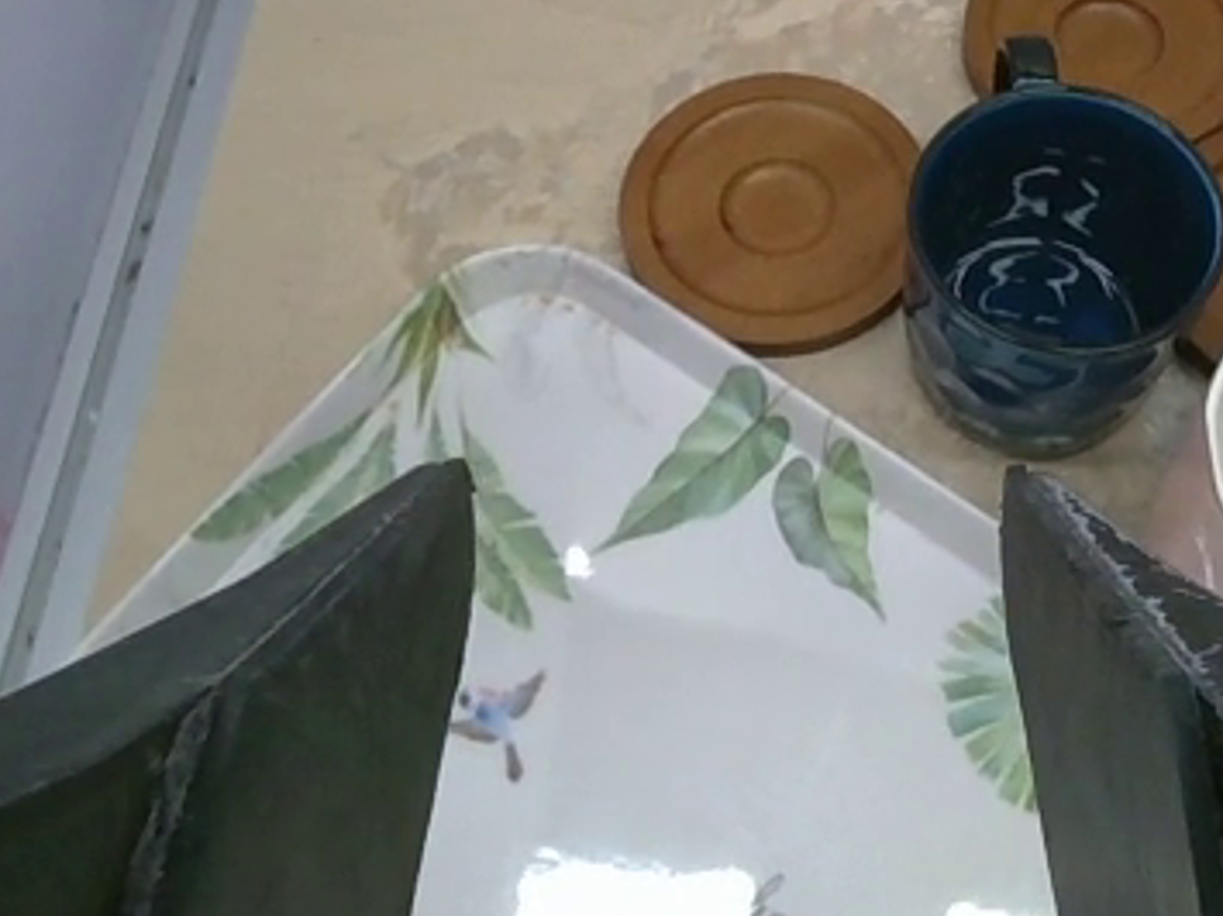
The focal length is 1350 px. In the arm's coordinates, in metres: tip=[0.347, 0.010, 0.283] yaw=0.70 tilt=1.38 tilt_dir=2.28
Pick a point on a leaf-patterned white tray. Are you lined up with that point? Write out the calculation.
Leaf-patterned white tray: at (735, 845)
Where the gripper would land, going straight down: (807, 838)
Gap right in the picture ≈ -0.021 m
Gap up in the picture ≈ -0.002 m
Picture right, in the arm's axes = (cos(yaw), sin(yaw)) = (cos(0.70), sin(0.70)) = (0.765, 0.644)
Picture up, in the arm's axes = (-sin(yaw), cos(yaw)) = (-0.644, 0.765)
Move = gap right * picture right + gap up * picture up = -0.021 * (0.765, 0.644) + (-0.002) * (-0.644, 0.765) = (-0.015, -0.015) m
Goal = tip + move = (0.347, 0.010) + (-0.015, -0.015) = (0.332, -0.005) m
Length of the move = sqrt((-0.015)^2 + (-0.015)^2) = 0.021 m
Lined up (within 0.02 m)? 0.021 >= 0.02, so no
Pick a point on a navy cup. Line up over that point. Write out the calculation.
Navy cup: at (1066, 208)
Where the gripper would land, going straight down: (807, 838)
Gap right in the picture ≈ 0.082 m
Gap up in the picture ≈ 0.178 m
Picture right, in the arm's axes = (cos(yaw), sin(yaw)) = (cos(0.70), sin(0.70)) = (0.765, 0.644)
Picture up, in the arm's axes = (-sin(yaw), cos(yaw)) = (-0.644, 0.765)
Move = gap right * picture right + gap up * picture up = 0.082 * (0.765, 0.644) + 0.178 * (-0.644, 0.765) = (-0.052, 0.189) m
Goal = tip + move = (0.347, 0.010) + (-0.052, 0.189) = (0.295, 0.199) m
Length of the move = sqrt((-0.052)^2 + 0.189^2) = 0.196 m
Lined up before moving (within 0.02 m)? 0.196 >= 0.02, so no
